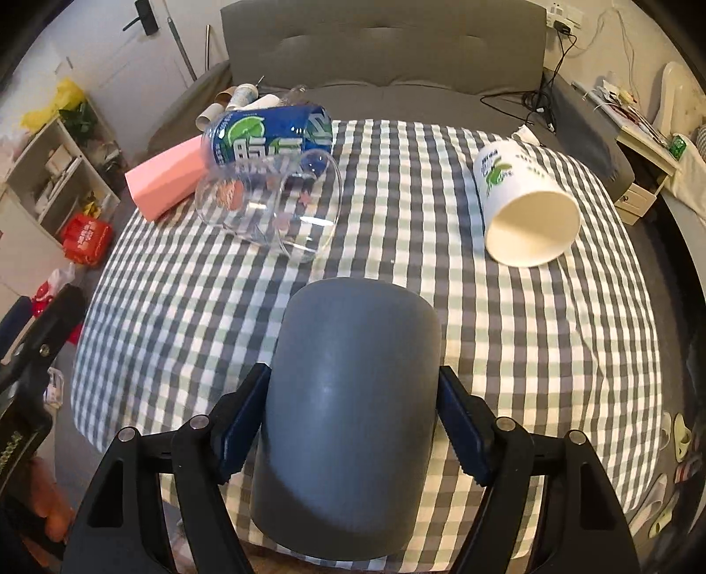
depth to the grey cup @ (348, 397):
8.0 cm
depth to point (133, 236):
22.3 cm
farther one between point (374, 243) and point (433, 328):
Point (374, 243)
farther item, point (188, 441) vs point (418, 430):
Point (418, 430)
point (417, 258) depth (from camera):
17.7 cm
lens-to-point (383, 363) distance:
8.6 cm
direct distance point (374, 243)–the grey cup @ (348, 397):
12.6 cm
